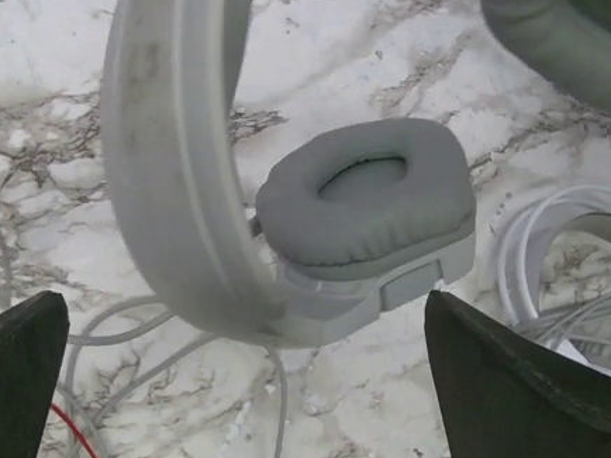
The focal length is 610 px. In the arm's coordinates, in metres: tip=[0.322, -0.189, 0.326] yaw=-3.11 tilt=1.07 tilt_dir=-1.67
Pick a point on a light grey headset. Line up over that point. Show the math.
Light grey headset: at (366, 202)
Where the gripper would land: (157, 327)
Offset right in the picture ~ 0.059 m
Offset up in the picture ~ 0.042 m
Picture right, in the arm's axes = (cos(yaw), sin(yaw)) = (cos(-3.11), sin(-3.11)) = (-1.000, -0.032)
Picture up, in the arm's axes = (-sin(yaw), cos(yaw)) = (0.032, -1.000)
Move = offset right * picture right + offset up * picture up = 0.059 * (-1.000, -0.032) + 0.042 * (0.032, -1.000) = (-0.058, -0.044) m
New position = tip + move = (0.322, -0.189) + (-0.058, -0.044) = (0.264, -0.233) m
Distance to move = sqrt((-0.058)**2 + (-0.044)**2) = 0.073 m
Lined up before the move (within 0.02 m)? 0.073 >= 0.02, so no
